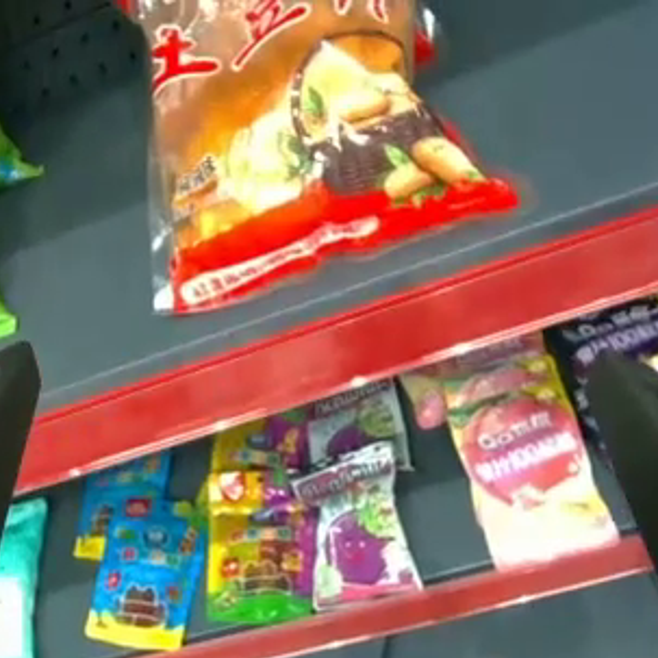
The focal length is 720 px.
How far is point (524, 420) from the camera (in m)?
0.682
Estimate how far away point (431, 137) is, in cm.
32.8
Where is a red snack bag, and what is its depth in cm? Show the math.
Position in the image: (311, 163)
Edges: (152, 157), (452, 139)
Apparent size = √((452 − 152)² + (157 − 139)²) = 301 px
Actual size ≈ 15.2 cm
Depth = focal length × actual size / apparent size = 720 × 15.2 / 301 = 36.4 cm
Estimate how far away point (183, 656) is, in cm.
72.1
